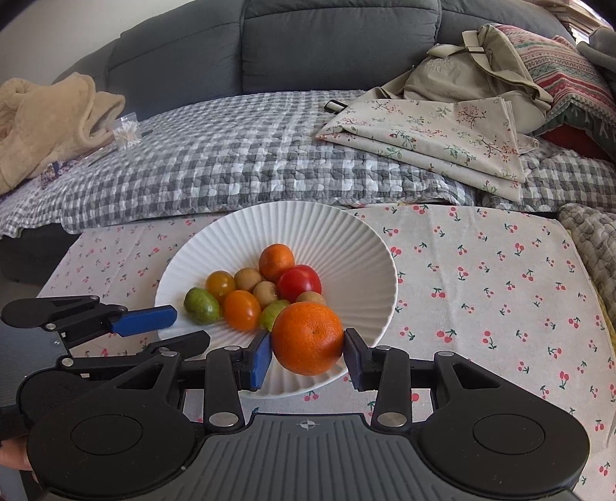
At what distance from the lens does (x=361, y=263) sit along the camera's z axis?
0.258 m

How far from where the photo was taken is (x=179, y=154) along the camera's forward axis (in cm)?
41.7

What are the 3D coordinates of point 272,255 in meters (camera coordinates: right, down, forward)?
(-0.034, -0.011, 0.264)

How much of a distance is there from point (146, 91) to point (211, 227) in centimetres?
84.8

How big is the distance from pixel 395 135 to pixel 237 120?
1.139ft

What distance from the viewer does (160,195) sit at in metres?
0.395

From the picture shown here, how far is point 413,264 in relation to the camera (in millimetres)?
287

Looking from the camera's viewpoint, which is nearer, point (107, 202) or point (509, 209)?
point (509, 209)

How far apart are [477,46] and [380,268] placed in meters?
0.622

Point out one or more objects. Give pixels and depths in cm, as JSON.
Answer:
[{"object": "cloth-covered table", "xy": [481, 278], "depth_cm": 26.1}, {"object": "orange", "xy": [307, 338], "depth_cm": 12.5}]

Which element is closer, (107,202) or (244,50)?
(107,202)

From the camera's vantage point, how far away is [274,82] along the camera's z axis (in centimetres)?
69.7

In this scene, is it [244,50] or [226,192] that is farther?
[244,50]

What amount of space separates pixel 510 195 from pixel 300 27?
71.8cm

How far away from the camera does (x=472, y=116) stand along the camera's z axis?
15.14 inches

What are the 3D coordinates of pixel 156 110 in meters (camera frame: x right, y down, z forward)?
(-0.517, -0.532, 0.770)

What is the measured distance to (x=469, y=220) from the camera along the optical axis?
0.300 metres

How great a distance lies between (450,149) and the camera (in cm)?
32.6
